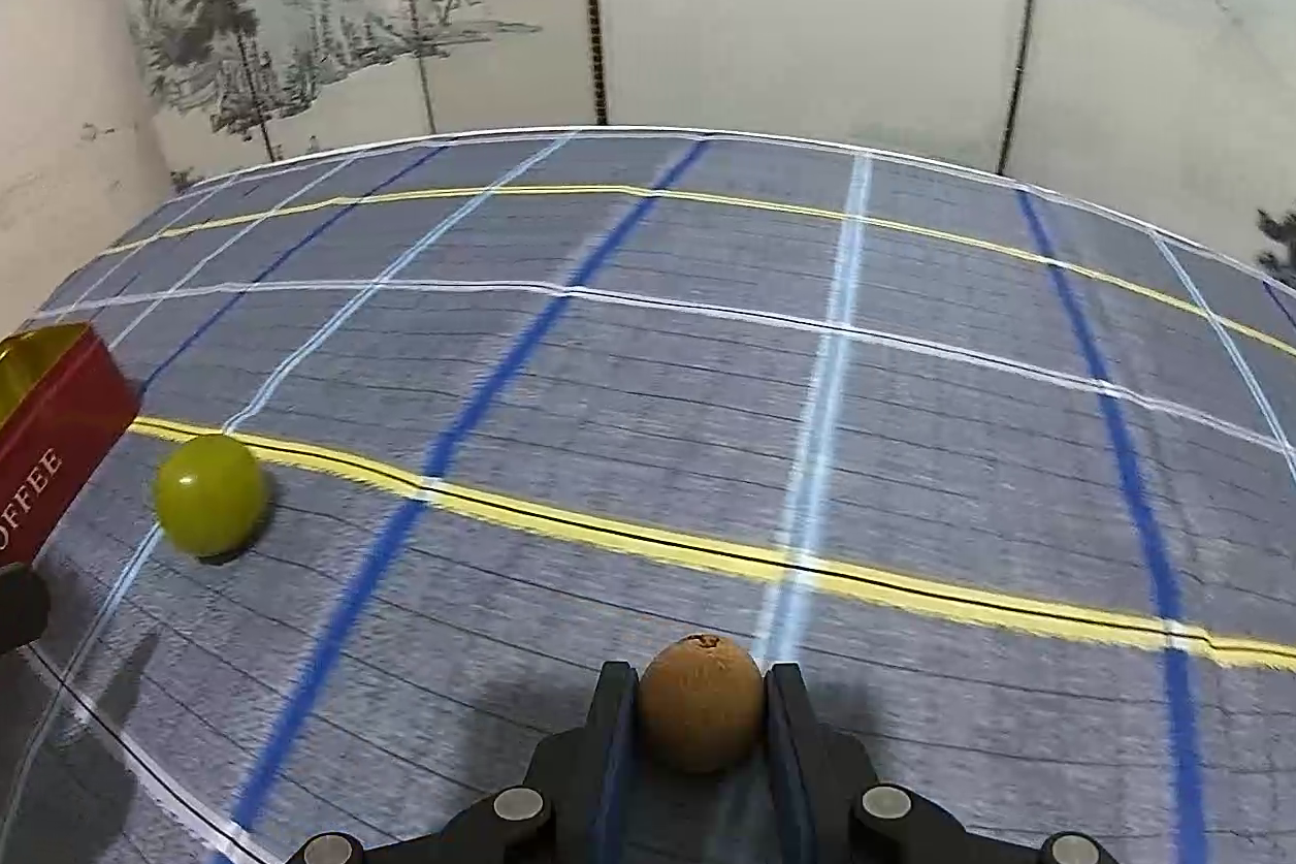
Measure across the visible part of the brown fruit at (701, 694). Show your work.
Physical size ≈ 2.6 cm
Edge pixels: (701, 634), (701, 772)
Size in the image = 772 - 634 = 138 px
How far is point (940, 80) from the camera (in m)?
0.540
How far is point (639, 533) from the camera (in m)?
0.158
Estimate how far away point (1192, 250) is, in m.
0.307
